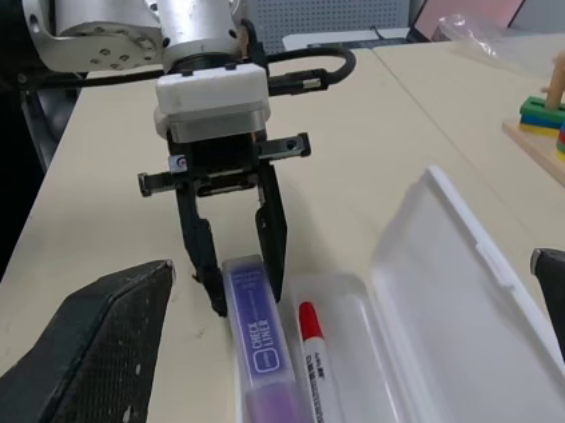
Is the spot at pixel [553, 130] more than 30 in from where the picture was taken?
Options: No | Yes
No
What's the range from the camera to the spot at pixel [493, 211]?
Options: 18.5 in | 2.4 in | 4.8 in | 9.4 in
18.5 in
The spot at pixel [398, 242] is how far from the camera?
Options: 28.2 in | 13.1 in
13.1 in
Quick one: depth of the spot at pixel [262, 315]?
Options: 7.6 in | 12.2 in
12.2 in
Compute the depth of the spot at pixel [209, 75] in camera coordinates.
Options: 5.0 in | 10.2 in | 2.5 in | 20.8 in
10.2 in
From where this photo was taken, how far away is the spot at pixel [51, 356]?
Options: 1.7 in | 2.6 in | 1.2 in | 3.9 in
2.6 in
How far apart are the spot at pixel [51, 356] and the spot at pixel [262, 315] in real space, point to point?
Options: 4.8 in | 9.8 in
9.8 in
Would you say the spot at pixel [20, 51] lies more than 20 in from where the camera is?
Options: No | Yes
No
